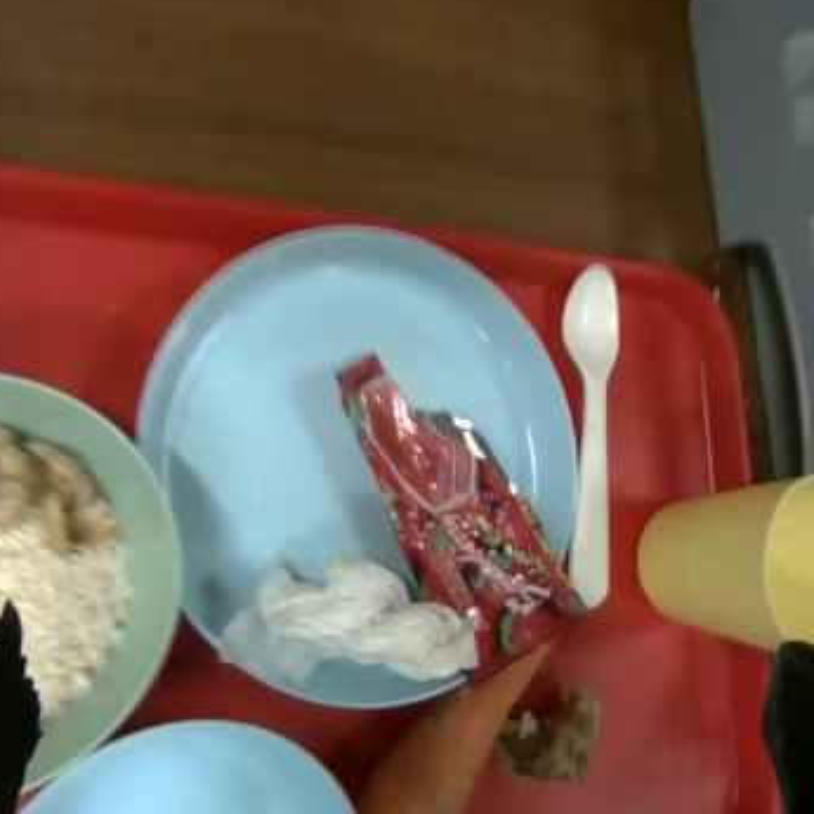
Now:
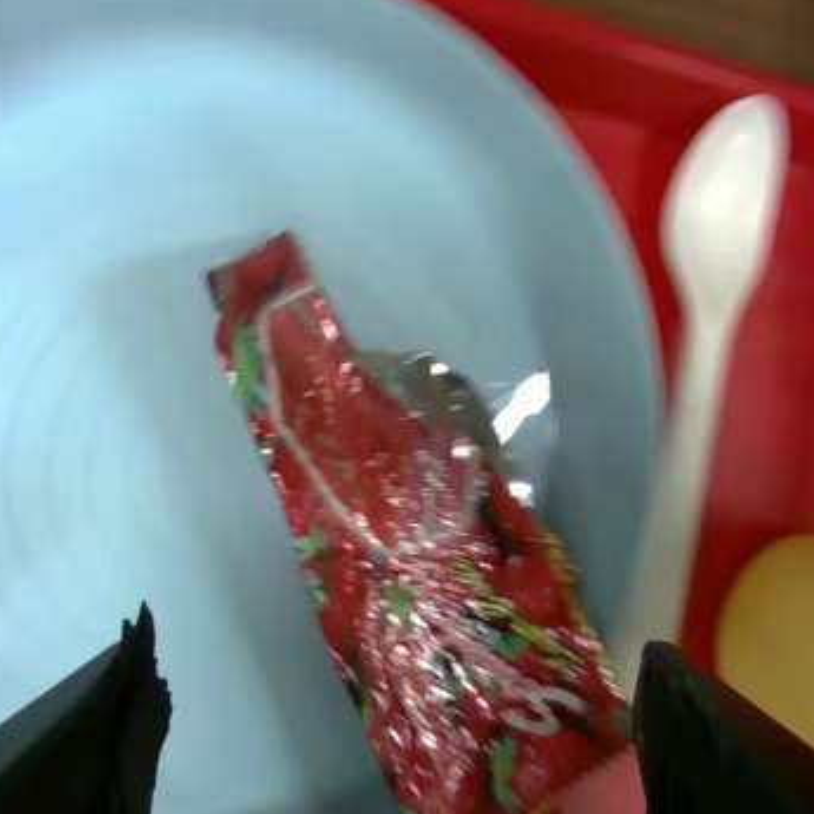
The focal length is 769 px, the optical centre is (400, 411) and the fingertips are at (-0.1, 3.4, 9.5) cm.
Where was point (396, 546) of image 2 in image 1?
[438, 506]
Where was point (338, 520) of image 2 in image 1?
[407, 493]
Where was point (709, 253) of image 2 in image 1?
[587, 346]
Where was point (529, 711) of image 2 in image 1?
[519, 598]
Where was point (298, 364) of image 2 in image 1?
[381, 414]
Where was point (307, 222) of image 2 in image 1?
[383, 348]
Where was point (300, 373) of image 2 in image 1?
[382, 419]
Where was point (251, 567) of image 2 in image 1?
[366, 518]
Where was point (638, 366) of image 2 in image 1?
[557, 404]
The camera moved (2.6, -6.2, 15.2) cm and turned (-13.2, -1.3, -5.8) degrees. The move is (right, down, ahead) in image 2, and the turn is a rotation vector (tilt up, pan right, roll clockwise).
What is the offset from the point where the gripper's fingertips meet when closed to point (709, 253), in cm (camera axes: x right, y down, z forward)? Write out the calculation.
Same point in image 1: (587, 346)
Lens distortion: small
Without the rotation = (587, 346) rotated by (13.2, 1.3, 5.8) degrees = (630, 182)
Parallax in x = 630 - 709 = -79 px
Pixels from centre = 630 - 400 = 230 px
Depth = (focal length × move right - pixels from centre × move ahead) / parallax = (769 × 2.6 - 230 × 15.2) / (-79) = (1999.4 - 3496) / (-79) = -1496.6 / (-79) = 18.9 cm
Right of the camera = (x - centre x) × depth / focal length = (709 - 400) × 18.9 / 769 = 7.6 cm
Down from the camera = (y - centre y) × depth / focal length = (253 - 411) × 18.9 / 769 = -3.9 cm
From the fingertips = (right, down, depth) - fingertips = (7.6, -3.9, 18.9) - (-0.1, 3.4, 9.5) = (7.7, -7.3, 9.4) cm
Between the fingers? no
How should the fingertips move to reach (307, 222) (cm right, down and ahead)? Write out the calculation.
Same point in image 1: (383, 348)
Lens distortion: small
Without the rotation = (383, 348) rotated by (13.2, 1.3, 5.8) degrees = (416, 163)
Parallax in x = 416 - 307 = 109 px
Pixels from centre = 416 - 400 = 16 px
Depth = (focal length × move right - pixels from centre × move ahead) / parallax = (769 × 2.6 - 16 × 15.2) / 109 = (1999.4 - 243.2) / 109 = 1756.2 / 109 = 16.1 cm
Right of the camera = (x - centre x) × depth / focal length = (307 - 400) × 16.1 / 769 = -1.9 cm
Down from the camera = (y - centre y) × depth / focal length = (222 - 411) × 16.1 / 769 = -4.0 cm
From the fingertips = (right, down, depth) - fingertips = (-1.9, -4.0, 16.1) - (-0.1, 3.4, 9.5) = (-1.8, -7.4, 6.6) cm
Between the fingers? no
